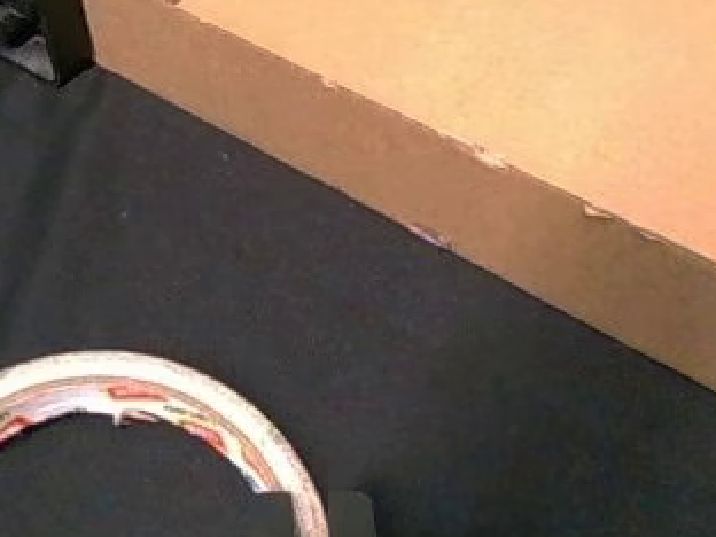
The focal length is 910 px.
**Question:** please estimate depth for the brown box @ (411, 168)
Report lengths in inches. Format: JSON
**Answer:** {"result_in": 8.5}

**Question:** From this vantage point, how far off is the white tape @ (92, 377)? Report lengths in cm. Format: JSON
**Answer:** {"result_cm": 19.2}

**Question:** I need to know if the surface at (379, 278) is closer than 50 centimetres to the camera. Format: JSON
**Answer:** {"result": true}

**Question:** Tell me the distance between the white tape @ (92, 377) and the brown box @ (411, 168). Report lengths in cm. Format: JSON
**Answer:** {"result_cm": 8.8}

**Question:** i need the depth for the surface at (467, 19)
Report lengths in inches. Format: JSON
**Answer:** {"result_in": 11.1}

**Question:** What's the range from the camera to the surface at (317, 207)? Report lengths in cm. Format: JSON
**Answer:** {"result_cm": 23.8}

